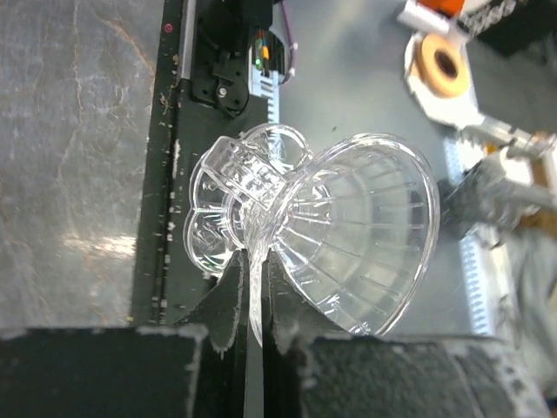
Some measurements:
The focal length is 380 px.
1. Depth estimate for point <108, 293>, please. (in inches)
Close to 12.7 inches.
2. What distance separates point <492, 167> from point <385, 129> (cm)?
About 18.7 centimetres apart.
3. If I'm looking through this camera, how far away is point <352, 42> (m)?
Its depth is about 0.604 metres.
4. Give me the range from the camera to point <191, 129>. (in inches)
I'd say 16.1 inches.
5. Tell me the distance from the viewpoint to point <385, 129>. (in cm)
59.1 centimetres or so.
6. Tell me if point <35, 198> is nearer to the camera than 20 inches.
Yes.
